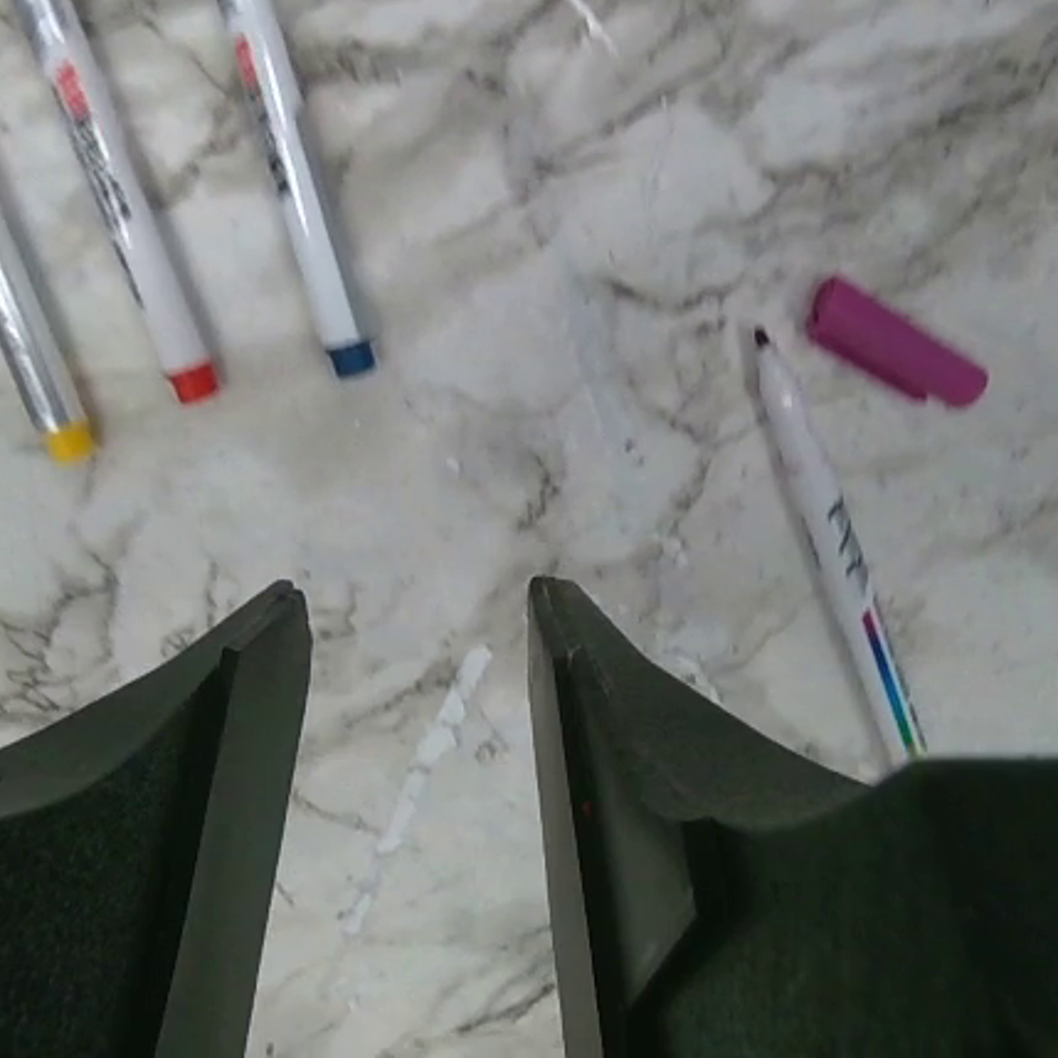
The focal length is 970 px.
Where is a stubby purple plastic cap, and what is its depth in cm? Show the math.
Location: (896, 344)
Endpoints: (811, 299), (976, 398)
Apparent size = sqrt((976 - 811)^2 + (398 - 299)^2) = 192 px
True size: about 4.3 cm
Depth = focal length * true size / apparent size = 970 * 4.3 / 192 = 21.7 cm
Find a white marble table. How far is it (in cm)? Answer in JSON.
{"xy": [1046, 97], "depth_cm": 19.8}
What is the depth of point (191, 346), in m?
0.200
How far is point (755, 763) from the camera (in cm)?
7.9
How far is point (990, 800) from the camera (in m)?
0.034
